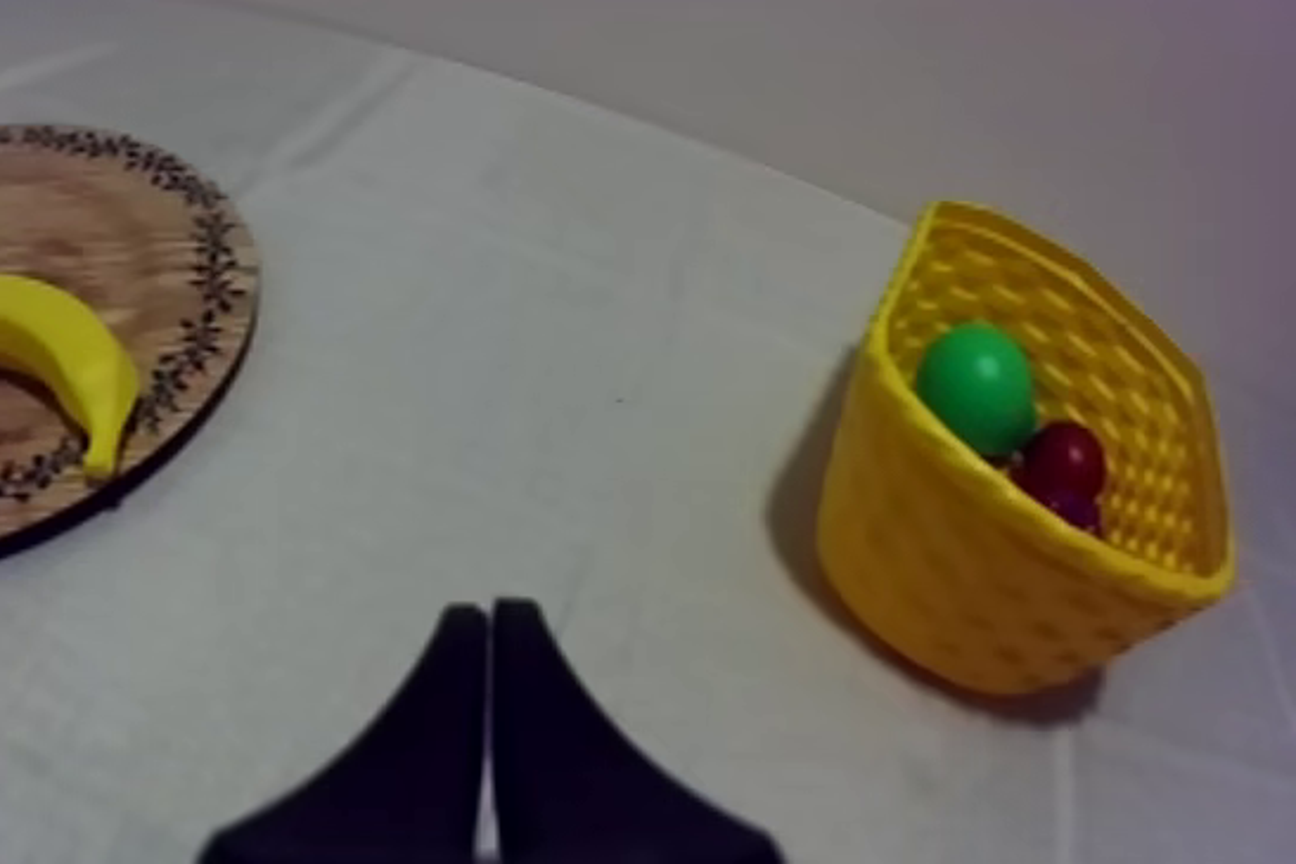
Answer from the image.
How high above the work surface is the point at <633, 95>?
About 16 mm.
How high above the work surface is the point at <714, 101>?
About 31 mm.
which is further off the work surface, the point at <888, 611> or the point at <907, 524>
The point at <907, 524>.
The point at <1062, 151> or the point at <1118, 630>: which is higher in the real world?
The point at <1062, 151>.
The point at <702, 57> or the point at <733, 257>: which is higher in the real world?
The point at <702, 57>.
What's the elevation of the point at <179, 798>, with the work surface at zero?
About 0 mm.
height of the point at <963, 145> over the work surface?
About 71 mm.
